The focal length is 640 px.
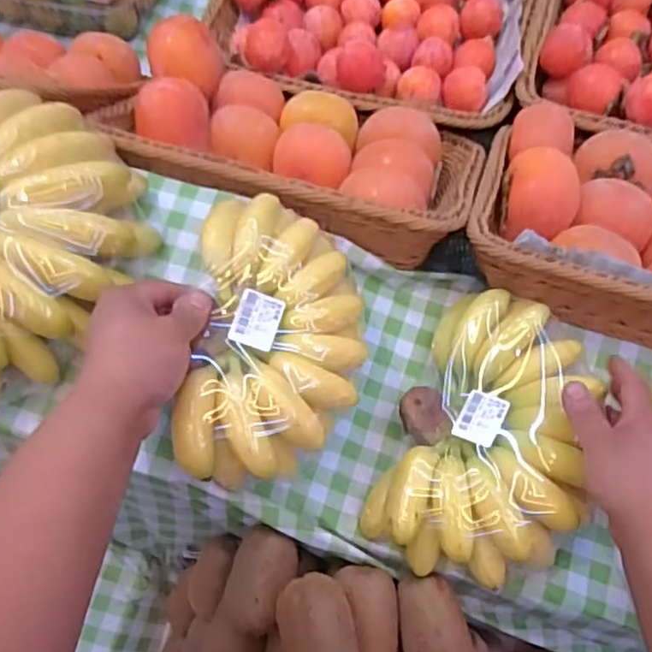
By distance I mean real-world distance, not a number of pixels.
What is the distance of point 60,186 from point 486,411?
0.35 metres

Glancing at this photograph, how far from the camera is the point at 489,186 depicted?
55.4 cm

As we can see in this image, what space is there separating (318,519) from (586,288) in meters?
0.27

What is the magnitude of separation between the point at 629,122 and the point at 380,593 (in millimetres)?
468

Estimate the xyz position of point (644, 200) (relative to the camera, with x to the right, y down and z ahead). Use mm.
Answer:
(260, -98, 560)

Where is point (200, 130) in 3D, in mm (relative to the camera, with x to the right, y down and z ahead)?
(-116, -173, 605)

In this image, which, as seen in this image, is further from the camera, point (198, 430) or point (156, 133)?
point (156, 133)

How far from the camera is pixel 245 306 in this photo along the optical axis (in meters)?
0.43

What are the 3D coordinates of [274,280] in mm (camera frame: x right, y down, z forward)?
(-38, -29, 458)

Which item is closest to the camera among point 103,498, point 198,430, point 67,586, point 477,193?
point 67,586

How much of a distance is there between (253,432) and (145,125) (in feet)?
1.06

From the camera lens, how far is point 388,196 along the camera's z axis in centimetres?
54.7

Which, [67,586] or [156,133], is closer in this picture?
[67,586]

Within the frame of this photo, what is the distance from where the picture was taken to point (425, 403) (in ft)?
1.60

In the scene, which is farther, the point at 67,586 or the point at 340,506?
the point at 340,506

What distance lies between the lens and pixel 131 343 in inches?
14.13

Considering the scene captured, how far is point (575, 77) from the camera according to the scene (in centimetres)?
63.7

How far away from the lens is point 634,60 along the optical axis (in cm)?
64.9

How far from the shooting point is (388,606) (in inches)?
17.71

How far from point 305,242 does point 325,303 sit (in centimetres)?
5.0

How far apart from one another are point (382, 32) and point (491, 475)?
0.50 m

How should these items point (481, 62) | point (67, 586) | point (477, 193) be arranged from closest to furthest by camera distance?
point (67, 586)
point (477, 193)
point (481, 62)

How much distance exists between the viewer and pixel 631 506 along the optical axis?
37.4 centimetres
